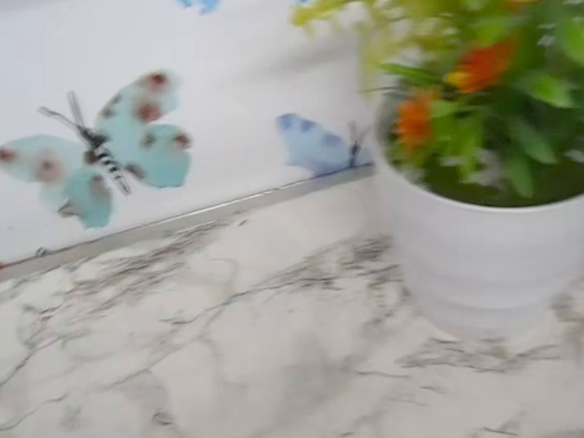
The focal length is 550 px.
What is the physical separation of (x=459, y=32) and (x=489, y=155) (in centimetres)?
5.2

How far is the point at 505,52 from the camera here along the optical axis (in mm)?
232

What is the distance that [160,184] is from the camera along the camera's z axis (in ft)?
1.485

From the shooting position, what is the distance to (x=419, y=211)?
9.76 inches

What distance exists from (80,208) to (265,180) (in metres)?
0.154

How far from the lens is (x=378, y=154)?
0.273 meters

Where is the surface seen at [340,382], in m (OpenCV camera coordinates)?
(0.030, 0.094, 0.323)

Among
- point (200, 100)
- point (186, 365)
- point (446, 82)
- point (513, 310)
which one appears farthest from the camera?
point (200, 100)

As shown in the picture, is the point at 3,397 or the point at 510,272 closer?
the point at 510,272

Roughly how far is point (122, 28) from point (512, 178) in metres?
0.267

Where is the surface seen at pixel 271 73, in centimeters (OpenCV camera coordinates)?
(-1.5, -9.8, 42.6)

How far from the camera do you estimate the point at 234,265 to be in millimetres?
405

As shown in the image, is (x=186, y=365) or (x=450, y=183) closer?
(x=450, y=183)

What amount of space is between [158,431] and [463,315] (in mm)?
189

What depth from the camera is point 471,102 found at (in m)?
0.253

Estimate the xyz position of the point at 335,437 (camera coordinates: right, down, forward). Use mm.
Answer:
(25, 117, 299)

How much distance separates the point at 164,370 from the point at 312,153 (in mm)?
215

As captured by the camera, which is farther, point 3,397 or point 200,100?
point 200,100

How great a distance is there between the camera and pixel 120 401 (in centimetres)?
33.5

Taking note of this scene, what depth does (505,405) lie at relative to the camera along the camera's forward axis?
0.980 feet

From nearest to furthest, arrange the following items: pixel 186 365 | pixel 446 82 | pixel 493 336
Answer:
1. pixel 446 82
2. pixel 493 336
3. pixel 186 365

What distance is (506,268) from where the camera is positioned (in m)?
0.263

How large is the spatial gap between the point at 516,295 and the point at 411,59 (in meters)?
0.128
